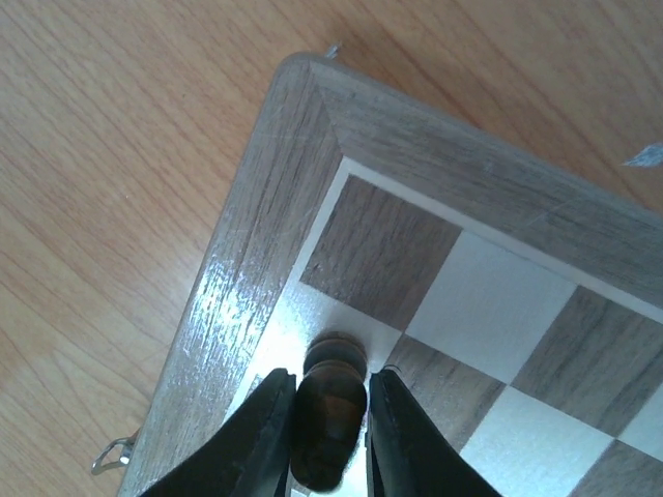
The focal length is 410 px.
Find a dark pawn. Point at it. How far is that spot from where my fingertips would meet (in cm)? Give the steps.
Where the fingertips would meet: at (336, 391), depth ~ 9.5 cm
Dark pawn: at (329, 399), depth ~ 8.2 cm
Ahead = object depth - fingertip depth = 8.2 - 9.5 = -1.3 cm
Right of the fingertips ~ -0.1 cm
Down from the fingertips ~ -0.3 cm
Distance = sqrt(ahead**2 + right**2 + down**2) = sqrt((-1.3)**2 + (-0.1)**2 + (-0.3)**2) = 1.3 cm
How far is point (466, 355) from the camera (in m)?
0.10
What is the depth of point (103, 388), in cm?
15.4
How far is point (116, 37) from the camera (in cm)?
12.3
